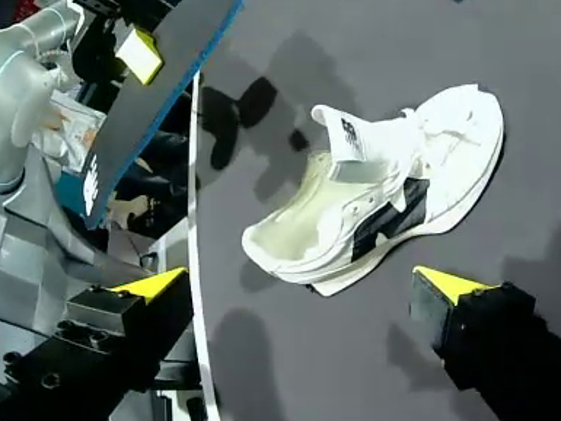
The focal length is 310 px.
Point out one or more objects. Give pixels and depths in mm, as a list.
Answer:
- insole [139, 54]: 187 mm
- shoe [389, 191]: 239 mm

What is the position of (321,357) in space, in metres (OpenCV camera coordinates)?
(0.045, 0.176, 0.336)

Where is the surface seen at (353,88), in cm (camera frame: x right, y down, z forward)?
(10.9, -18.2, 42.7)

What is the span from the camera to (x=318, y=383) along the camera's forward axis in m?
0.325

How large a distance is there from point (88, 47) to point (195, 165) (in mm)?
471

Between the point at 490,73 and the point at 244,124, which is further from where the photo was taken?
the point at 244,124

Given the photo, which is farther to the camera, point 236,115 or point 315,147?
point 236,115

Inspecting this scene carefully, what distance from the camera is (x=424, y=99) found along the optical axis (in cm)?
33.6

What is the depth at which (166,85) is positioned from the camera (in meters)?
0.177

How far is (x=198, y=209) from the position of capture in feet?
2.041

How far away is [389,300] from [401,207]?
110 millimetres

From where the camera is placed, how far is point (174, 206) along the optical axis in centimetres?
209.1

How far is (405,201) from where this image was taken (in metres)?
0.255

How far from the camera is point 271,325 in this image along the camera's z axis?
1.313 ft

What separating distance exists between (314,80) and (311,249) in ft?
1.083

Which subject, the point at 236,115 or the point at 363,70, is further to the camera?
the point at 236,115

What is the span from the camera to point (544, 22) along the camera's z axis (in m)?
0.224

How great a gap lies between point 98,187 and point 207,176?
1.353 ft
